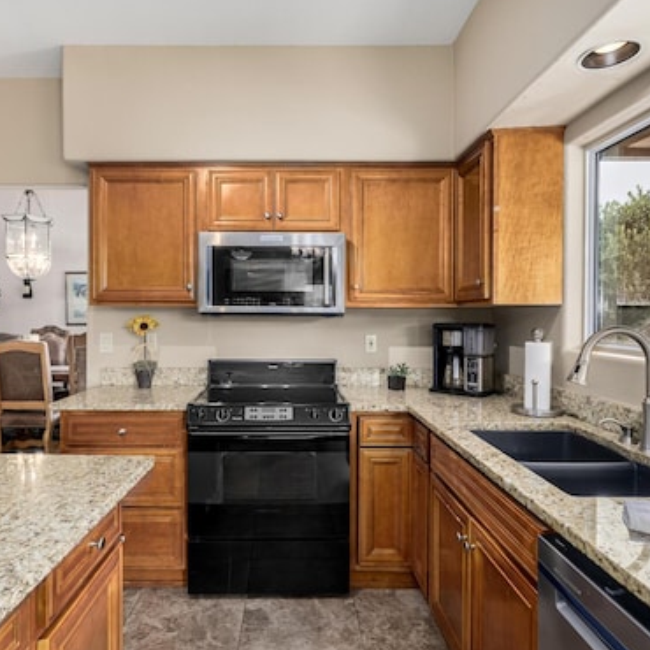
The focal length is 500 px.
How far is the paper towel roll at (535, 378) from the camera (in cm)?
210.2
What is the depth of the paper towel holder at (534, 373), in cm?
210.9
